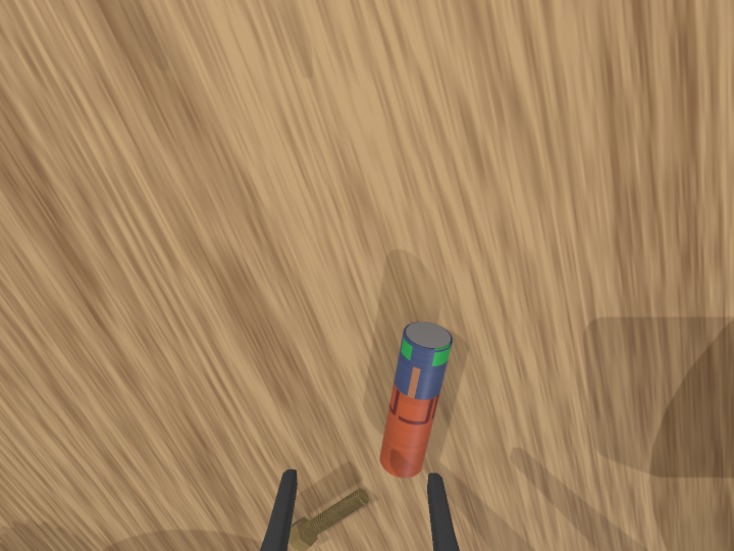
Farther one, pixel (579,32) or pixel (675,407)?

Pixel (675,407)

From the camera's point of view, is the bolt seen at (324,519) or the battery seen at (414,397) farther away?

The bolt

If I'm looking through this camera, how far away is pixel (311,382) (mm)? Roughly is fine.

161 millimeters

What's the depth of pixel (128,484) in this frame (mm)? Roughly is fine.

184 millimeters

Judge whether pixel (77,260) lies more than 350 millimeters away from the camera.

No

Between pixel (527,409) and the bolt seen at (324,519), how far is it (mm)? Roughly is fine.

82 millimeters

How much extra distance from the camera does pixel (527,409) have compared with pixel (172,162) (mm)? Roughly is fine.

33 millimeters

